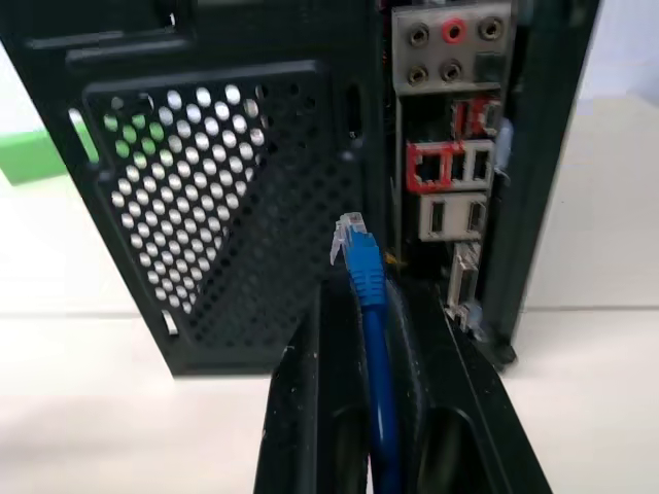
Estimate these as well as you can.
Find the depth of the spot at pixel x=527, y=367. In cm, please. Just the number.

22

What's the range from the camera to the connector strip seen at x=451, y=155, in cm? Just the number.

16

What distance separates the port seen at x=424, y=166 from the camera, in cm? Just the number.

16

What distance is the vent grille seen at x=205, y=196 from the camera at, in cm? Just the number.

17

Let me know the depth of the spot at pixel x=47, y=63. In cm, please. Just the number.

14

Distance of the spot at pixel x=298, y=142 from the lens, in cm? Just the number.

15

